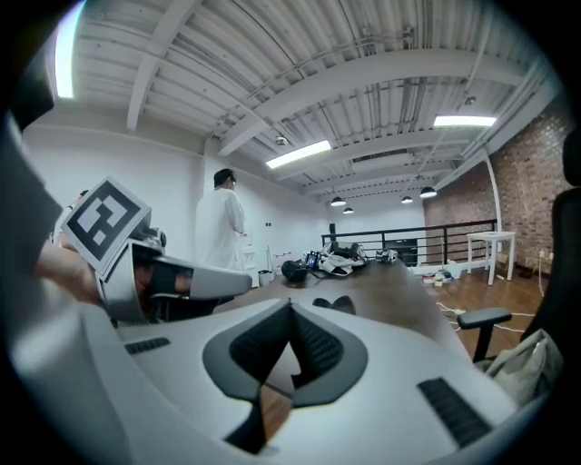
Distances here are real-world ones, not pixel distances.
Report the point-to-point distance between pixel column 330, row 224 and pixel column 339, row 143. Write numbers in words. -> Two hundred thirty-five centimetres
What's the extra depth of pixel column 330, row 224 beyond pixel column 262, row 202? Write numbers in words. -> Eighty-one centimetres
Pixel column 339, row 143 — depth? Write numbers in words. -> Two hundred sixty centimetres
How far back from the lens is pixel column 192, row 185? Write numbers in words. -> Two hundred centimetres
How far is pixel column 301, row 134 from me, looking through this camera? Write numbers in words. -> Two hundred thirty-two centimetres
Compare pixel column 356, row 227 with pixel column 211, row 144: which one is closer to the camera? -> Pixel column 211, row 144
